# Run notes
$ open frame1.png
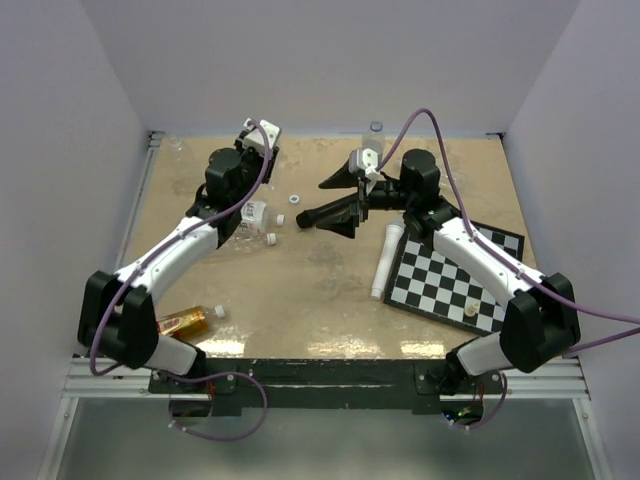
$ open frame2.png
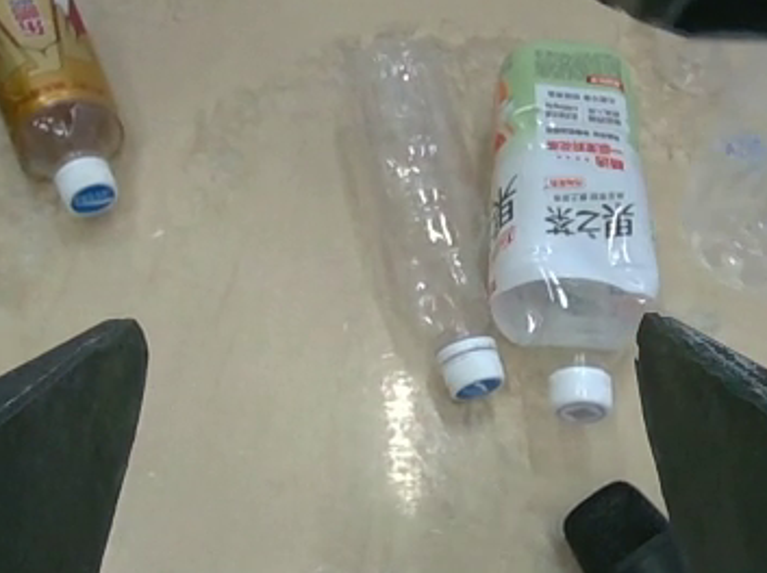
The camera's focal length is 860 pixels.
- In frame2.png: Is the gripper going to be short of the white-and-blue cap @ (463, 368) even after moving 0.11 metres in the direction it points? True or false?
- true
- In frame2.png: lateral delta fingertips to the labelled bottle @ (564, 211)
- right 0.086 metres
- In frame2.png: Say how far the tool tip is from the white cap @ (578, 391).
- 0.271 metres
